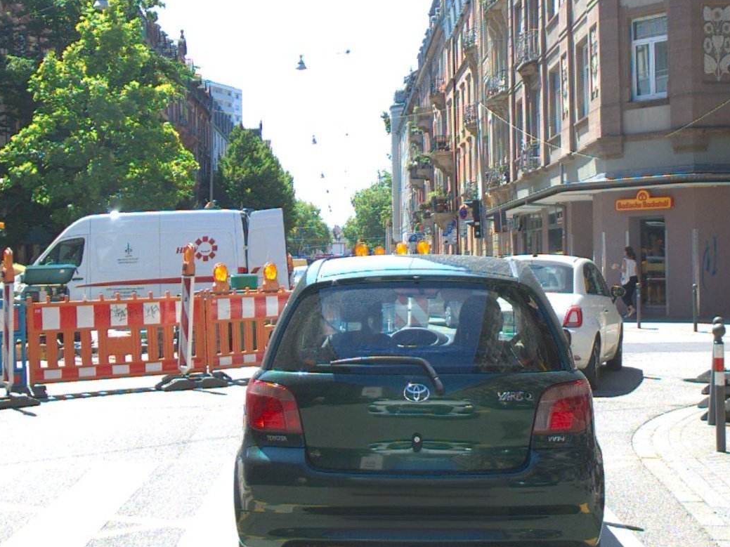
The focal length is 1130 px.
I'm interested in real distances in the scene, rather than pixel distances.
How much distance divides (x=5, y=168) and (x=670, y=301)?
22.1 metres

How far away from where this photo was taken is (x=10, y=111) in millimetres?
42853

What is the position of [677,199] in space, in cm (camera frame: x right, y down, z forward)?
(757, -170, 2743)

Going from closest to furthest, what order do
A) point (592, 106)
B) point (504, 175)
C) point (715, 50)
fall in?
point (715, 50) < point (592, 106) < point (504, 175)

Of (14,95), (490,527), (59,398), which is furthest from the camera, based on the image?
(14,95)

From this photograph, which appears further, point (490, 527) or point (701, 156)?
point (701, 156)

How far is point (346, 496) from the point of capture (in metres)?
4.50

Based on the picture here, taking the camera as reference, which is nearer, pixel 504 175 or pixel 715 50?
pixel 715 50

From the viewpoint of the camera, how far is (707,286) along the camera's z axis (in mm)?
27202

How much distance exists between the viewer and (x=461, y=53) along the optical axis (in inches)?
2478

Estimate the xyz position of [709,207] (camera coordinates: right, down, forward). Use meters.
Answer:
(8.27, -1.51, 27.20)

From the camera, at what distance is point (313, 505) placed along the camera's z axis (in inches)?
181

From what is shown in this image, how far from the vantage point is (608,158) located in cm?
2886

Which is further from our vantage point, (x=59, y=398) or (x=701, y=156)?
(x=701, y=156)

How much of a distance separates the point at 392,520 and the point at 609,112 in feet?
83.3

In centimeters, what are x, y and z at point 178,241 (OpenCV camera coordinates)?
(-411, -68, 2503)

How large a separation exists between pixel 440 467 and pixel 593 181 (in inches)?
947

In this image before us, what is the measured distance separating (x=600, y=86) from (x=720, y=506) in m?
23.1

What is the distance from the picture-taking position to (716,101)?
2717 centimetres

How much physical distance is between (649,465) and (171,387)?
6772 mm

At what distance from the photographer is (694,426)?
1005 centimetres

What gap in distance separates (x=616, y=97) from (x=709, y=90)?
93.7 inches

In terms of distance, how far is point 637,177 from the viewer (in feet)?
92.8
